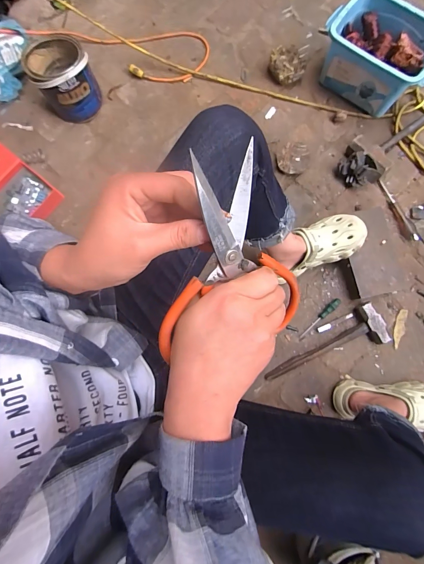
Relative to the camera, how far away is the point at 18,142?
90.5 centimetres

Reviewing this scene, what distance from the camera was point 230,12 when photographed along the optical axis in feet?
3.037

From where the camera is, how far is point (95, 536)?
0.863 feet

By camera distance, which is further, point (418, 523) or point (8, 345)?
point (418, 523)

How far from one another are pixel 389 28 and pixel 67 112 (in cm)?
90.3

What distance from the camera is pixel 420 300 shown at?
75.0cm

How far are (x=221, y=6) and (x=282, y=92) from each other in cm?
37.0

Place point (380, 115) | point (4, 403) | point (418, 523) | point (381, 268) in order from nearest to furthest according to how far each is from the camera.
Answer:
1. point (4, 403)
2. point (418, 523)
3. point (381, 268)
4. point (380, 115)

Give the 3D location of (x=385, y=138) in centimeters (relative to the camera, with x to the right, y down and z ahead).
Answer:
(46.9, -38.7, 80.6)

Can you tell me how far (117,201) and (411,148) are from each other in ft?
2.975

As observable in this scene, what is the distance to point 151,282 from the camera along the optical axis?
441 mm

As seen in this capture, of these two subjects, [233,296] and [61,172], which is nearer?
[233,296]

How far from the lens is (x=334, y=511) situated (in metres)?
0.307

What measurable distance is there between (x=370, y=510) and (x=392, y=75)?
2.821 feet

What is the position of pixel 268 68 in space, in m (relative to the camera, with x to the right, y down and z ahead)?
(0.165, -0.626, 0.865)

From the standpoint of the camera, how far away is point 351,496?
308 mm

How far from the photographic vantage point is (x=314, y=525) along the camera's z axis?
313 millimetres

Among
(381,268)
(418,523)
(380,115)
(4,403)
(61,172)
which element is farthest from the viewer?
(61,172)

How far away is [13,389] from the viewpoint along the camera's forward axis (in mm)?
210

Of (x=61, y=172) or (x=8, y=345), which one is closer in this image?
(x=8, y=345)

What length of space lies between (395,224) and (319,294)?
0.278m

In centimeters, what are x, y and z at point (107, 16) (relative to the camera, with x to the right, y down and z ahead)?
(-34.2, -86.5, 95.2)

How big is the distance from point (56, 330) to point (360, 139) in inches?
33.94
